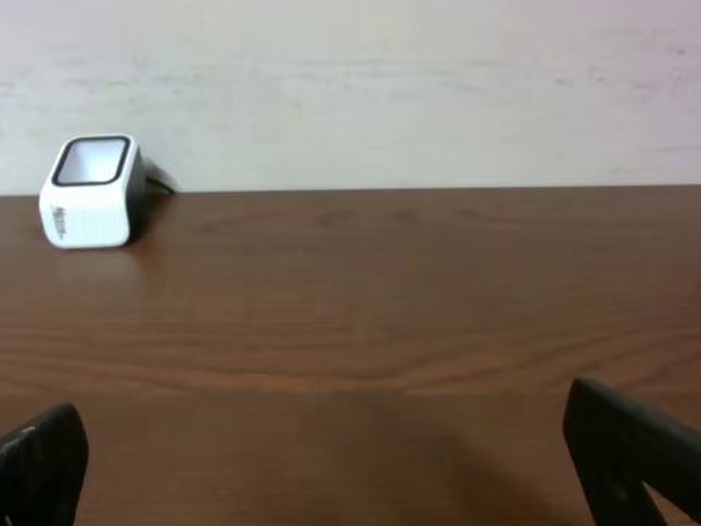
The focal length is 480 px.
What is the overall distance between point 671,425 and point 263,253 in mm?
419

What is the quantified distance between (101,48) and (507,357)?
20.34 inches

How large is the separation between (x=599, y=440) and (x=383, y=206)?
490 mm

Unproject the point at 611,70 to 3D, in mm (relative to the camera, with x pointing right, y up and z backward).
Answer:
(293, 217, -558)

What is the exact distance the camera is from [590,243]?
1.649 feet

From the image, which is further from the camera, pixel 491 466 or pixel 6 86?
pixel 6 86

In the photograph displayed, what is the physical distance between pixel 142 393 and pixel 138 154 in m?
0.298

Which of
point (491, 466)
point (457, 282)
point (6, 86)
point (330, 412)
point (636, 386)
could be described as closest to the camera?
point (491, 466)

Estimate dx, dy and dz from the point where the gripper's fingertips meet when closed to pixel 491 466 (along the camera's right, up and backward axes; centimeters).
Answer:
(8.8, -8.1, -18.1)

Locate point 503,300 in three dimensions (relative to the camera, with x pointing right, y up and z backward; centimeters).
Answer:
(12.8, -3.1, -41.2)

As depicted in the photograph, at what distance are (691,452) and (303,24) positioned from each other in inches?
20.80

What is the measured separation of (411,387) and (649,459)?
0.840ft

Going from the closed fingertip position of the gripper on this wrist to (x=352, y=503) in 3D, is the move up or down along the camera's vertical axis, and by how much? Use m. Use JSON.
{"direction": "down", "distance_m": 0.094}

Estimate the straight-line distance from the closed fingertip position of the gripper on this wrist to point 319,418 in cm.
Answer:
21.6

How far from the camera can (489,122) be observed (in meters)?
0.577

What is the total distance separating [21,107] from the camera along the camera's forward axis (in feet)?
1.727

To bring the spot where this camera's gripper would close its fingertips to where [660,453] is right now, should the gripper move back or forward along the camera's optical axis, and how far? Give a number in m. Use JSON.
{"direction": "back", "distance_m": 0.022}

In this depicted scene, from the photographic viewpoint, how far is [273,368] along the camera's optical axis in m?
0.335

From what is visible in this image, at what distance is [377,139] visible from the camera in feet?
1.897

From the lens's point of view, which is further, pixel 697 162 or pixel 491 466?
pixel 697 162

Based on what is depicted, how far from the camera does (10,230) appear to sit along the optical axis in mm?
495

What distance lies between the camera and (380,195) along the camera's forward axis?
596mm

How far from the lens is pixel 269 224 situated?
0.523m

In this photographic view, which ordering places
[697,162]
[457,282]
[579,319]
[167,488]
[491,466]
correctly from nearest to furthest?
[167,488], [491,466], [579,319], [457,282], [697,162]

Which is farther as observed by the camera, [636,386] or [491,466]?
[636,386]

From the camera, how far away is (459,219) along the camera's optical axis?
1.780ft

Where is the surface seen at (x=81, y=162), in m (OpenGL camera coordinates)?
(-0.283, 0.105, -0.473)
